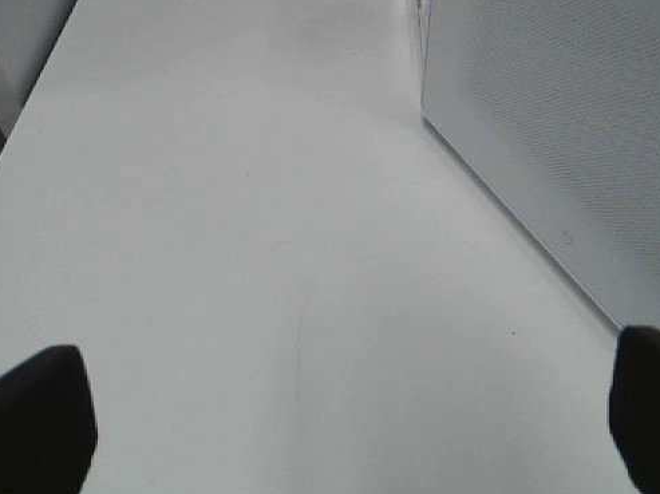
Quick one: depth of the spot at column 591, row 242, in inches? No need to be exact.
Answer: 16 inches
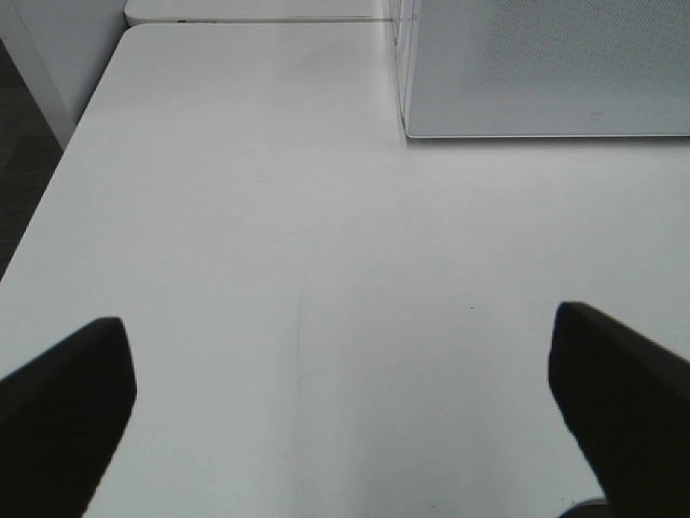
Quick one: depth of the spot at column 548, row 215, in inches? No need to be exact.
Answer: 19 inches
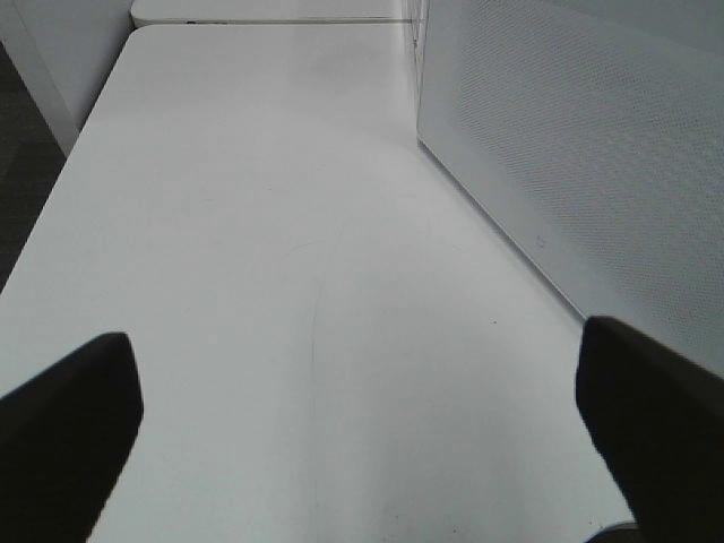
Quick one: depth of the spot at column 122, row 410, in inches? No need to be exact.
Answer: 4 inches
